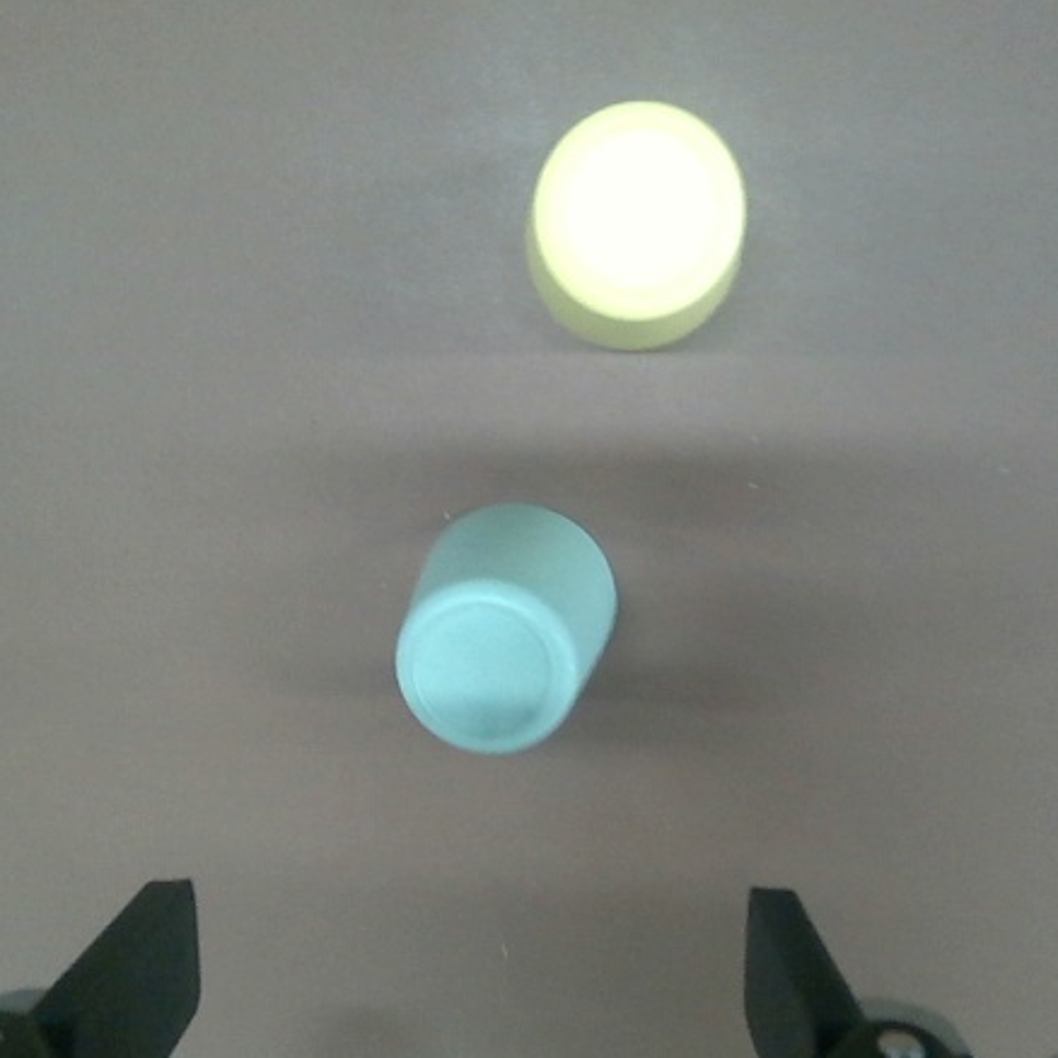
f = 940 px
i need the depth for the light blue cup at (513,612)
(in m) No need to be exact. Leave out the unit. 0.27
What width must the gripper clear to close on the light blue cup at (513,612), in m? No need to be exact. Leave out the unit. 0.06
